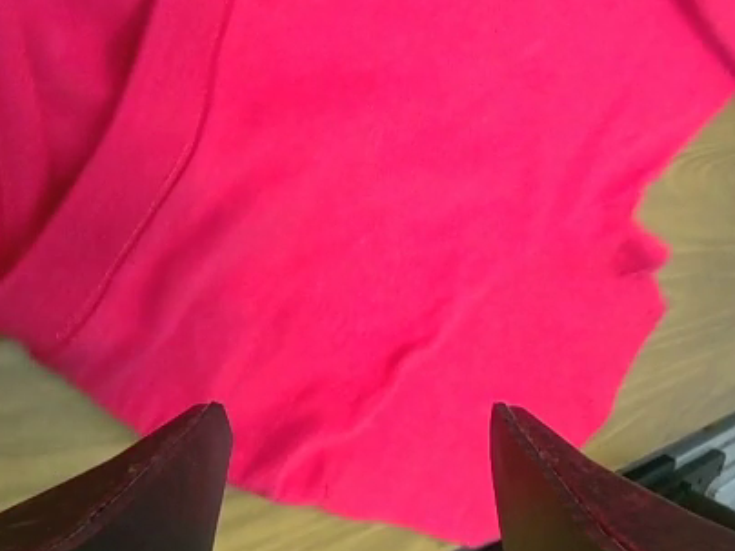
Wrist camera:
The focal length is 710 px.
How far does the camera sit from the shirt at 401,168?
1. 228 millimeters
2. 471 millimeters
Answer: 1
Estimate how far the shirt at 401,168 lies from point 450,466 in the physical scene.
1. 352 millimeters
2. 137 millimeters
3. 564 millimeters
4. 220 millimeters
Answer: 2
How far is point 643,515 to point 288,88?
1. 292 millimeters
2. 591 millimeters
3. 1199 millimeters
4. 144 millimeters
Answer: 4
I'd like the distance from the camera to point 275,170.
1. 394 millimeters
2. 97 millimeters
3. 48 millimeters
4. 195 millimeters
Answer: 4
